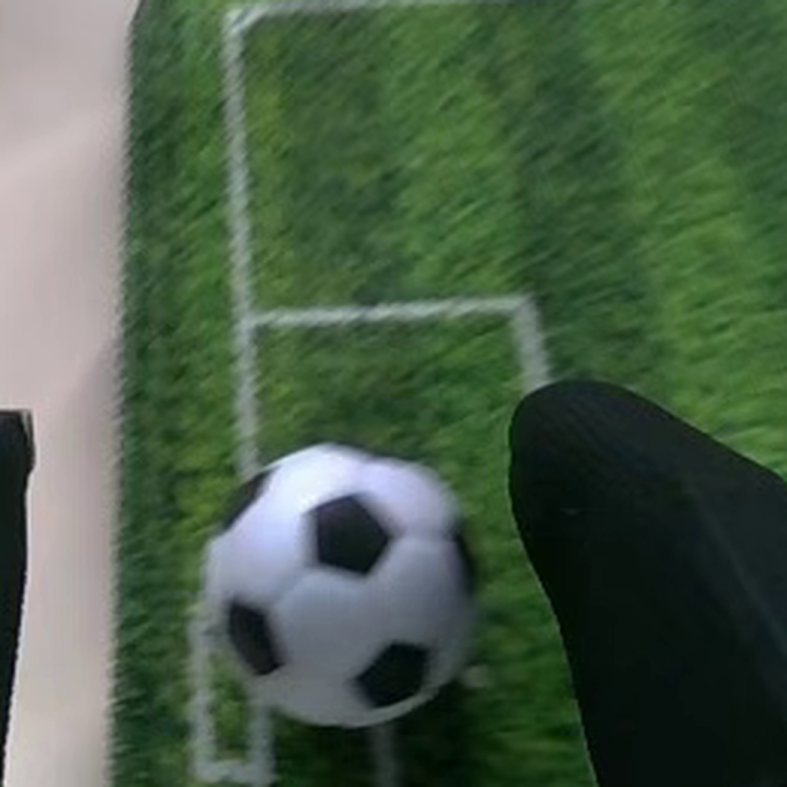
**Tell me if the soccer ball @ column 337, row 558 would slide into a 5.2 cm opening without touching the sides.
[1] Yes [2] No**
[1] Yes

